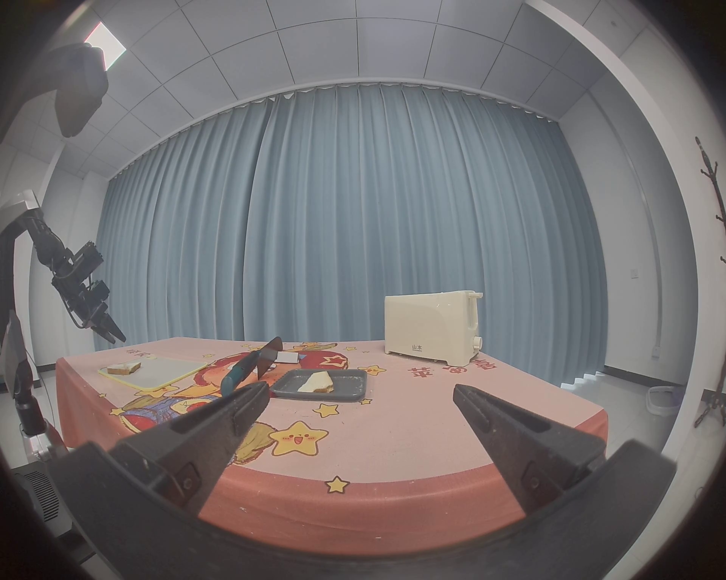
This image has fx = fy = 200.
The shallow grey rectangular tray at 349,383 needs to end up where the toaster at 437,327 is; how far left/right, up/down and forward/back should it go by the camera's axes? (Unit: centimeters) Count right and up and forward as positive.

[18.5, 8.7, 7.8]

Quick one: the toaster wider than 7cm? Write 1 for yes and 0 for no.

1

